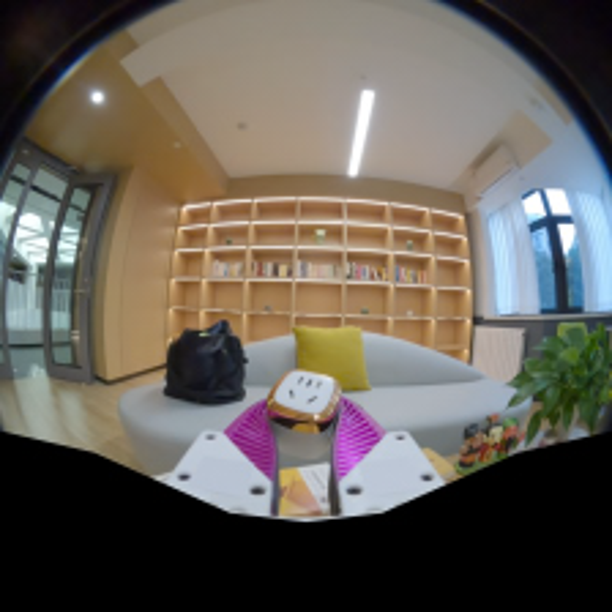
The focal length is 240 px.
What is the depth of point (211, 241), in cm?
275.4
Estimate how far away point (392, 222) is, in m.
2.636
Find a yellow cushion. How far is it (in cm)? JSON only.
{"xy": [331, 351], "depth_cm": 126.7}
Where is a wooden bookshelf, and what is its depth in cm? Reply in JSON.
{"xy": [263, 266], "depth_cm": 286.4}
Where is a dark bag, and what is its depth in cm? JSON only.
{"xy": [203, 367], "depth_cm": 86.7}
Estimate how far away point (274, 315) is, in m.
2.832
